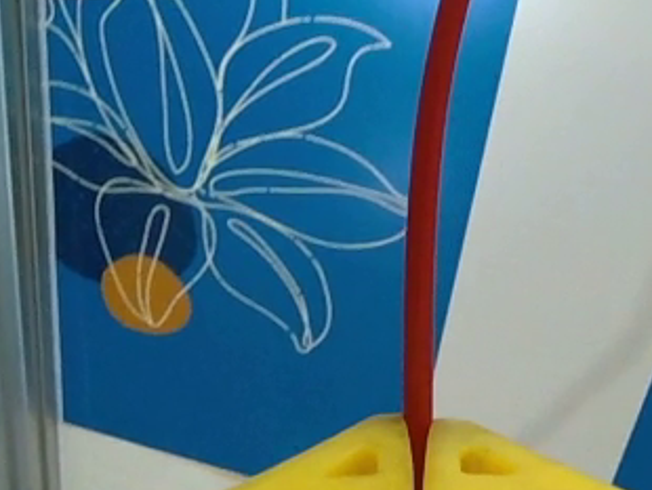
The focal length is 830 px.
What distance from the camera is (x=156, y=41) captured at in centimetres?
44.8

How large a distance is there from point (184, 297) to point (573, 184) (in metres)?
0.253

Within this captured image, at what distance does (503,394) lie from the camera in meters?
0.505

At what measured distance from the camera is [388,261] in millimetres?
479

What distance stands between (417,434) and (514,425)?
448mm

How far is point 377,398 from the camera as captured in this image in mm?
534

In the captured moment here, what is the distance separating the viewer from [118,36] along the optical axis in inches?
17.82

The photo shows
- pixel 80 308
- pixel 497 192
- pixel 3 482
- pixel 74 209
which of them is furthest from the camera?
pixel 3 482

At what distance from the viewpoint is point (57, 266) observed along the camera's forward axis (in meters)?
0.551

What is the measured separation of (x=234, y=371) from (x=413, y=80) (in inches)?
9.39

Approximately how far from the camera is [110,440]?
24.59 inches

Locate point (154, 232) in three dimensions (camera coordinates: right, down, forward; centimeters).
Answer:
(-10.3, -0.9, 51.5)

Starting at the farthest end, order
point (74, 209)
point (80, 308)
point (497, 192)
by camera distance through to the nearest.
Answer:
1. point (80, 308)
2. point (74, 209)
3. point (497, 192)

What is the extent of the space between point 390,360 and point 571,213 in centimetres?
15.2

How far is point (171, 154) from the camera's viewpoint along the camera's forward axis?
0.483 metres

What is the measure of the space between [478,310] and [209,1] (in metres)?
0.227

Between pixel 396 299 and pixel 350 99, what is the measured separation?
0.413 ft

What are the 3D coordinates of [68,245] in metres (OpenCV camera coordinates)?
(-0.160, -0.001, 0.539)

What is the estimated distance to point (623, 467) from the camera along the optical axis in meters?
0.507

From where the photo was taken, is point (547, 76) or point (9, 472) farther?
point (9, 472)

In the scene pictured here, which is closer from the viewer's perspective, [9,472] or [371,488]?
[371,488]

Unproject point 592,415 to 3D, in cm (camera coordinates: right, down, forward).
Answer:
(15.9, 10.2, 49.3)

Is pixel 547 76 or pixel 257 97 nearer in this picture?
pixel 547 76
